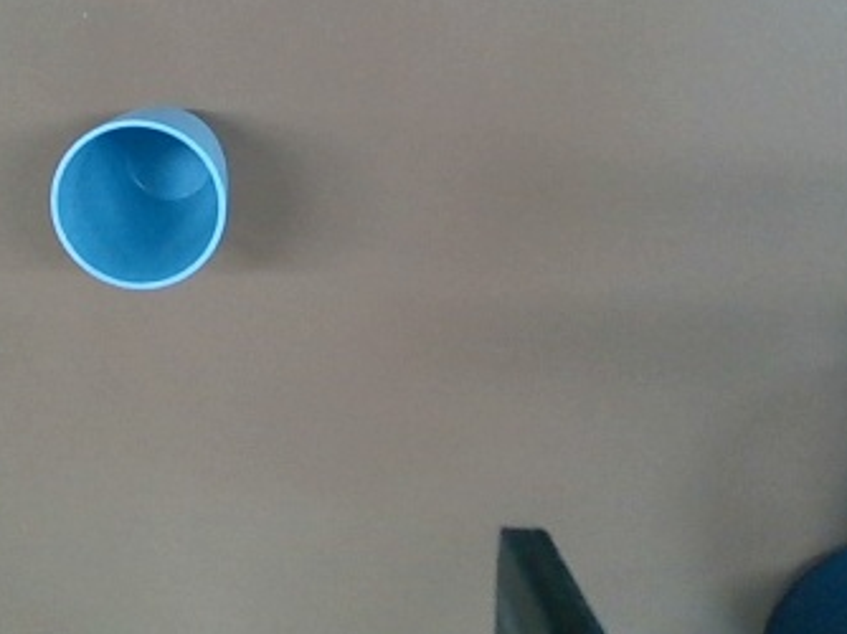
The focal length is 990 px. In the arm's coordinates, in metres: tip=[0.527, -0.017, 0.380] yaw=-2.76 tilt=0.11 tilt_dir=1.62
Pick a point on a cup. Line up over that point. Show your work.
Cup: pixel (138, 188)
Going straight down, the gripper lands at: (280, 149)
Error right in the image ≈ -0.077 m
Error up in the image ≈ -0.018 m
Image right, in the arm's axes = (cos(yaw), sin(yaw)) = (cos(-2.76), sin(-2.76)) = (-0.928, -0.372)
Image up, in the arm's axes = (-sin(yaw), cos(yaw)) = (0.372, -0.928)
Move = error right × image right + error up × image up = -0.077 × (-0.928, -0.372) + (-0.018) × (0.372, -0.928) = (0.065, 0.045) m
New position = tip + move = (0.527, -0.017) + (0.065, 0.045) = (0.592, 0.028) m
Distance to move = √(0.065² + 0.045²) = 0.079 m
Lined up before the move (within 0.02 m)? 0.079 ≥ 0.02, so no
